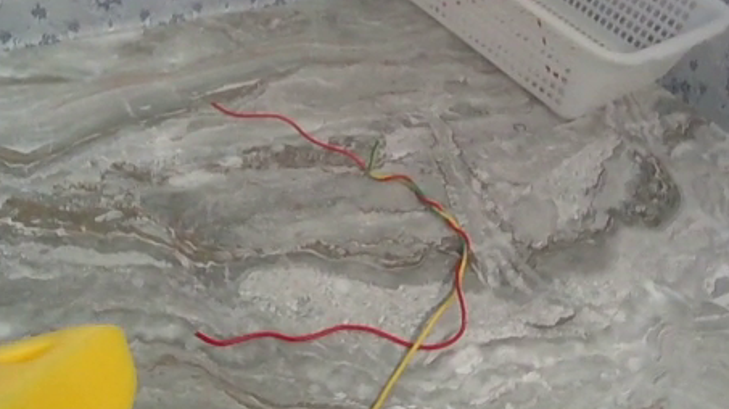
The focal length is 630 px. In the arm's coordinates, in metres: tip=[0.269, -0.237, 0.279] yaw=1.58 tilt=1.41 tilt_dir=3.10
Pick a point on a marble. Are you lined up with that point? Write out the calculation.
Marble: at (87, 195)
Where the gripper would land if it went straight down: below the picture
Error right in the picture ≈ -0.183 m
Error up in the picture ≈ 0.257 m
Picture right, in the arm's axes = (cos(yaw), sin(yaw)) = (cos(1.58), sin(1.58)) = (-0.009, 1.000)
Picture up, in the arm's axes = (-sin(yaw), cos(yaw)) = (-1.000, -0.009)
Move = error right × picture right + error up × picture up = -0.183 × (-0.009, 1.000) + 0.257 × (-1.000, -0.009) = (-0.255, -0.185) m
New position = tip + move = (0.269, -0.237) + (-0.255, -0.185) = (0.014, -0.422) m
Length of the move = √((-0.255)² + (-0.185)²) = 0.315 m
Lined up (within 0.02 m)? 0.315 ≥ 0.02, so no
